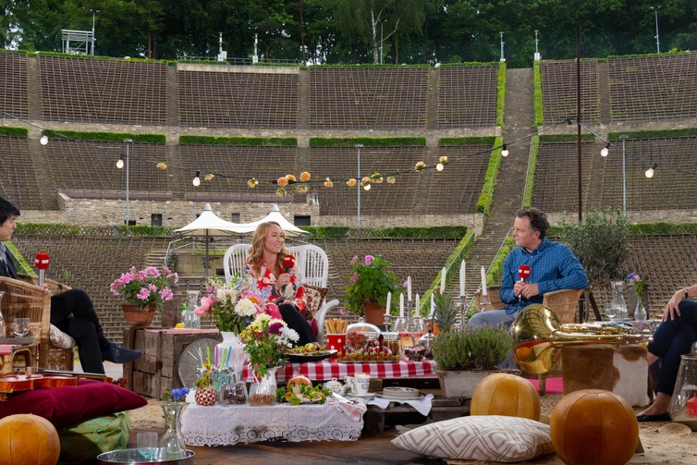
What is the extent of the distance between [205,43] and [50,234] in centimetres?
2414

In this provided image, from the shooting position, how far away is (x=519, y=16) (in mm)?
50771

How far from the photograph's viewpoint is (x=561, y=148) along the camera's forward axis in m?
35.2

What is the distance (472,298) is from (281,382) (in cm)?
381

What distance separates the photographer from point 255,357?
5796 millimetres

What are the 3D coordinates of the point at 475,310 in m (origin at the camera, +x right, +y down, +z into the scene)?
(1.47, 0.90, 10.61)

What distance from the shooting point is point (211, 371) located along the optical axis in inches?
233

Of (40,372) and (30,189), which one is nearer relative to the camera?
(40,372)

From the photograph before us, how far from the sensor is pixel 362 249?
27949 millimetres

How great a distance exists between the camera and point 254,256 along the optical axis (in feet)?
25.0

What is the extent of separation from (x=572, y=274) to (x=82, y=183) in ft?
90.2

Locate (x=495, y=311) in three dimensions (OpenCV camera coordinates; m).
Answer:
(1.22, 0.65, 7.63)

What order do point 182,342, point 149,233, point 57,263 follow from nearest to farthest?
point 182,342 → point 57,263 → point 149,233

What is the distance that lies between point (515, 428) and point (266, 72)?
119ft

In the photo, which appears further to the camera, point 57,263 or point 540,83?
point 540,83

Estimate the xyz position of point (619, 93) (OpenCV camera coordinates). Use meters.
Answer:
(10.96, -5.60, 36.58)

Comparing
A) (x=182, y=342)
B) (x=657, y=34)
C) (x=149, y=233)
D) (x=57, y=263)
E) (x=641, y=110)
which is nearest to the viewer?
(x=182, y=342)

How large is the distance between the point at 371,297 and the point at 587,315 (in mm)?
6584

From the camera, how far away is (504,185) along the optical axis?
112 ft

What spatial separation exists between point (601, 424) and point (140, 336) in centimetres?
500

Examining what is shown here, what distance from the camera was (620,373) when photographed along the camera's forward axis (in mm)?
6864

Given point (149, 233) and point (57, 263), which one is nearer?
point (57, 263)

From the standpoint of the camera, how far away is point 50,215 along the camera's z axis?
31216mm
